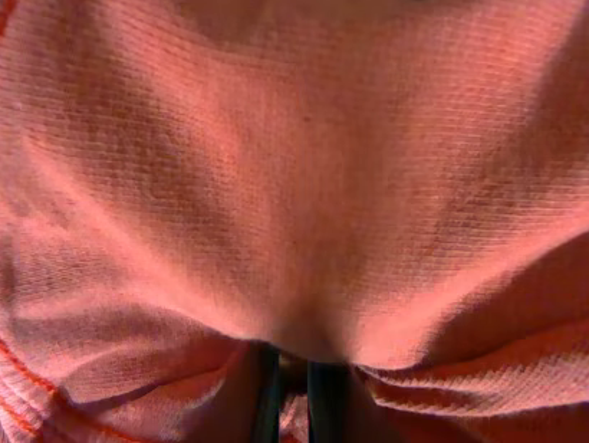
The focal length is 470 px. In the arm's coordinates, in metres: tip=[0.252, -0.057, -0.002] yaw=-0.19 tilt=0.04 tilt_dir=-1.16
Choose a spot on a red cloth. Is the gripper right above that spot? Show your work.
Red cloth: pixel (227, 150)
Where the gripper would land: (293, 350)
Offset right in the picture ≈ -0.011 m
Offset up in the picture ≈ 0.043 m
Picture right, in the arm's axes = (cos(yaw), sin(yaw)) = (cos(-0.19), sin(-0.19)) = (0.982, -0.189)
Picture up, in the arm's axes = (-sin(yaw), cos(yaw)) = (0.189, 0.982)
Move = offset right × picture right + offset up × picture up = -0.011 × (0.982, -0.189) + 0.043 × (0.189, 0.982) = (-0.003, 0.044) m
New position = tip + move = (0.252, -0.057) + (-0.003, 0.044) = (0.249, -0.013) m
Distance to move = √((-0.003)² + 0.044²) = 0.044 m
Lined up (within 0.02 m)? 0.044 ≥ 0.02, so no
